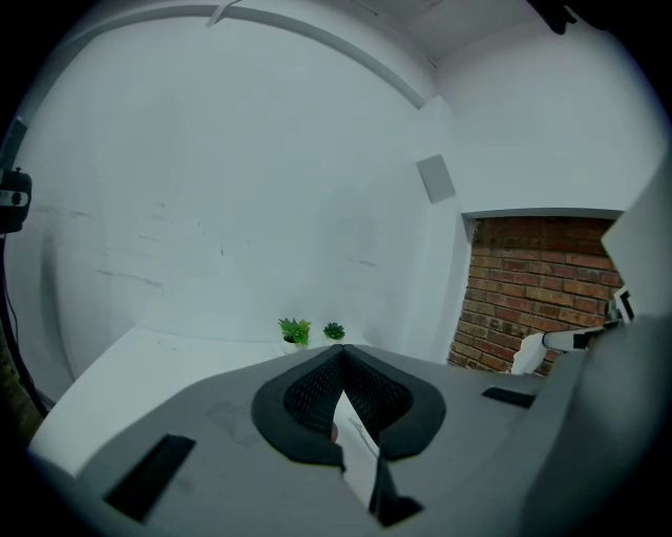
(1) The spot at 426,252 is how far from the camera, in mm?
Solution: I'd estimate 713 millimetres.
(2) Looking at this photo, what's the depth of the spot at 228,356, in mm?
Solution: Around 314 millimetres.
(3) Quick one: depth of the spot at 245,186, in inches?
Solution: Estimated at 13.9 inches.
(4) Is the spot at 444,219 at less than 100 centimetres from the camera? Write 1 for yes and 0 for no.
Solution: 1
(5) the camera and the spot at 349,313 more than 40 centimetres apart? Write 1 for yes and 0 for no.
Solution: 1
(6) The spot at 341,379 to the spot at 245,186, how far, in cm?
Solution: Somewhere around 45.9 centimetres.
